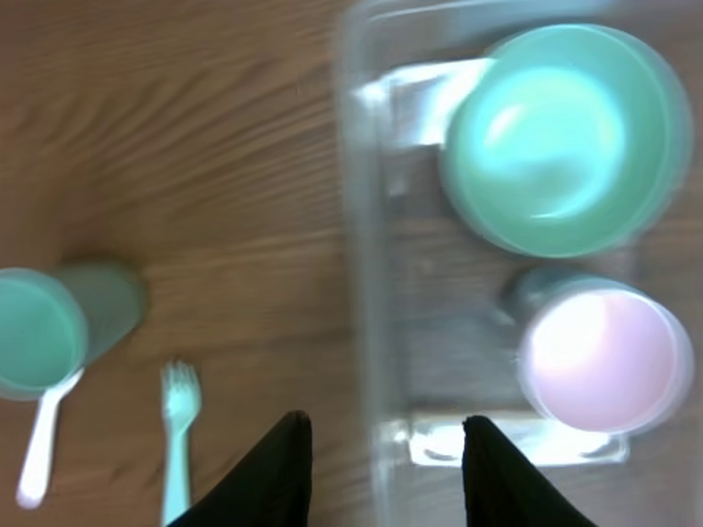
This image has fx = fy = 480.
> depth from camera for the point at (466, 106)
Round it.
25 centimetres.
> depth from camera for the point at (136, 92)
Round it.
34 centimetres.
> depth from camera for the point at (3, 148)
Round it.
36 centimetres.
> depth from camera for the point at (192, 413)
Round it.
38 centimetres.
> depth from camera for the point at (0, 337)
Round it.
32 centimetres.
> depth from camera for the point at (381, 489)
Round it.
37 centimetres.
